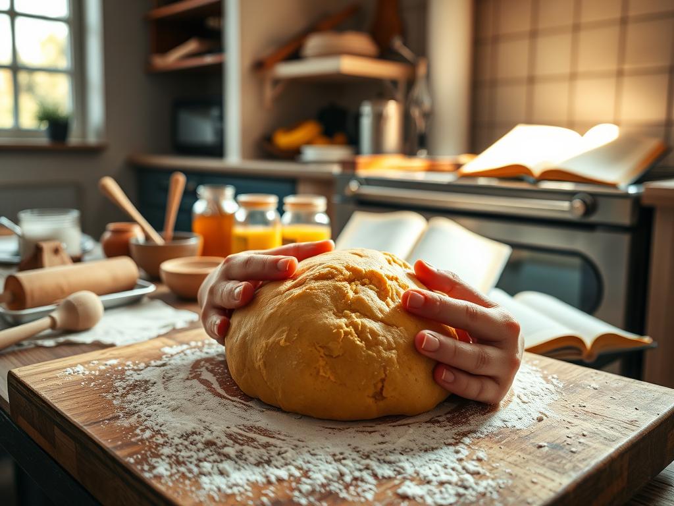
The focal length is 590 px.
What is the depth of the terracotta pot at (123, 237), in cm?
125.0
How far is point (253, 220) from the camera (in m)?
1.09
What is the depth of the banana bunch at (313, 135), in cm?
265.2
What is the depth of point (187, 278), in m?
1.00
